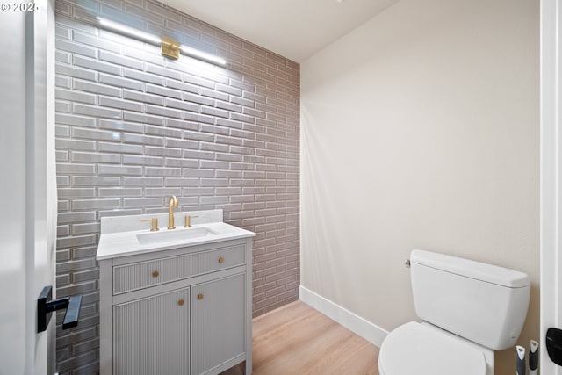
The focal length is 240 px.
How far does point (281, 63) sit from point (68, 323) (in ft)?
8.15

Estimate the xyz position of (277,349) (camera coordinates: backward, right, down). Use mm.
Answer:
(-1808, -30, 1241)

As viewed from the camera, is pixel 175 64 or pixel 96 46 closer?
pixel 96 46

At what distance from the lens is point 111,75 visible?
1.52m

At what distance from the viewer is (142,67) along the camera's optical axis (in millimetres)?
1638

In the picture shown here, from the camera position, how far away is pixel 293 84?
2496 millimetres

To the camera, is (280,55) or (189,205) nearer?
(189,205)

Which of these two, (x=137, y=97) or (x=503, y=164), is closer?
(x=503, y=164)

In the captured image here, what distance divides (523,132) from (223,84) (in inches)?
78.2

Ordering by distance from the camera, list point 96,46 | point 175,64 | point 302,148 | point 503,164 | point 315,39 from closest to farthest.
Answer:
point 503,164
point 96,46
point 175,64
point 315,39
point 302,148

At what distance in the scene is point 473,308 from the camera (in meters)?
1.17

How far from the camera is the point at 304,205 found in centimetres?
253

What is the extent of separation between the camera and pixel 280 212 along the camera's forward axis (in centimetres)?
242

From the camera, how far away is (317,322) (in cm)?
214

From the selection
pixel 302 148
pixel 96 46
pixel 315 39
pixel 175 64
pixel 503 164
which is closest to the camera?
pixel 503 164

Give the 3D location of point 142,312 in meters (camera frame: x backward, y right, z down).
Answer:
(-1.22, -0.72, 0.65)

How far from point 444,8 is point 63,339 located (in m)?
3.05

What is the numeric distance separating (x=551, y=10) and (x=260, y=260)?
2202 millimetres

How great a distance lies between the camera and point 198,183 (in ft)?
6.20

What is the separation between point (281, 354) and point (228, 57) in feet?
7.93

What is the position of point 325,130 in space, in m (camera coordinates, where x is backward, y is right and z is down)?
(-2.26, 0.43, -0.55)

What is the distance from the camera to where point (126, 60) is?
1.57 meters

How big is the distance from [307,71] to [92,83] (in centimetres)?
184
